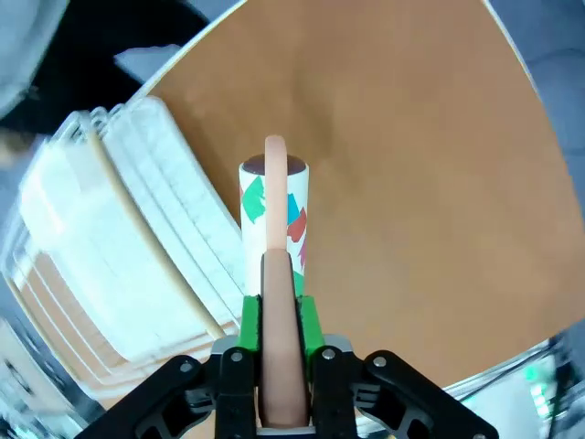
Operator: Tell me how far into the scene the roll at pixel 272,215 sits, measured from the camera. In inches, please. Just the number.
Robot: 6.8
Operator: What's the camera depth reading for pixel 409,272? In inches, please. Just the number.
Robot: 15.5
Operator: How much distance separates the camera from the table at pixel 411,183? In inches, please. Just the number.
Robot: 14.0
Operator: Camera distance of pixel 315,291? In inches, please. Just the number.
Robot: 17.4
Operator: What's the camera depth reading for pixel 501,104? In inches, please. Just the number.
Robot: 11.6
